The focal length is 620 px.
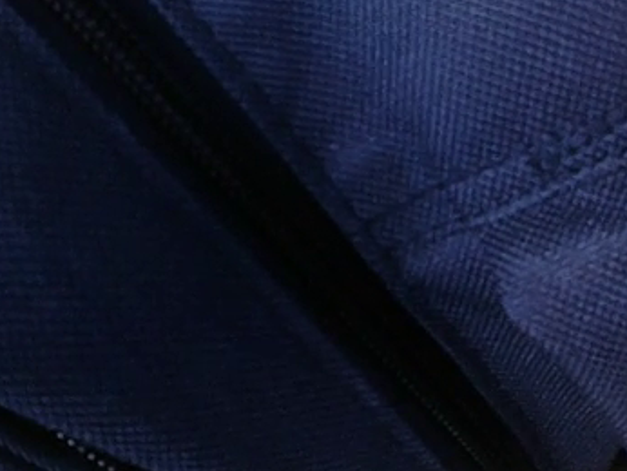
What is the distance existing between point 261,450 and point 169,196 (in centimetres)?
3.4

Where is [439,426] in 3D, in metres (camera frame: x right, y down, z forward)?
(0.017, 0.026, 0.080)

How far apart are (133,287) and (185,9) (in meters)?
0.031

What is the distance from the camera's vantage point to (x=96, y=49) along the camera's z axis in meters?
0.061

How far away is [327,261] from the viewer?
0.073 metres

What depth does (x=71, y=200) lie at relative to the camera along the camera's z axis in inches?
2.40

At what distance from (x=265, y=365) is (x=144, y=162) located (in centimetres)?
2.8

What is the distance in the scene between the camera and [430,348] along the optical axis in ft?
0.254

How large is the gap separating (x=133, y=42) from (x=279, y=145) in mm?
20

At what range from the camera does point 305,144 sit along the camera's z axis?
70mm

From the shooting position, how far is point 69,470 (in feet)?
0.228

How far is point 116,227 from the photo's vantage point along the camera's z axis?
0.208 feet

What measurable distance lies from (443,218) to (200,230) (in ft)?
0.089

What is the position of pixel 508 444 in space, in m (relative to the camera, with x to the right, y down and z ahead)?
(0.029, 0.031, 0.084)

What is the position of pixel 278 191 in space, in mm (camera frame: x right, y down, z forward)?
(-4, -5, 71)

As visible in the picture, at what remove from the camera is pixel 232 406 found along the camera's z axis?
7.2 cm

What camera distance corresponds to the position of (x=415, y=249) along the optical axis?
0.071 m
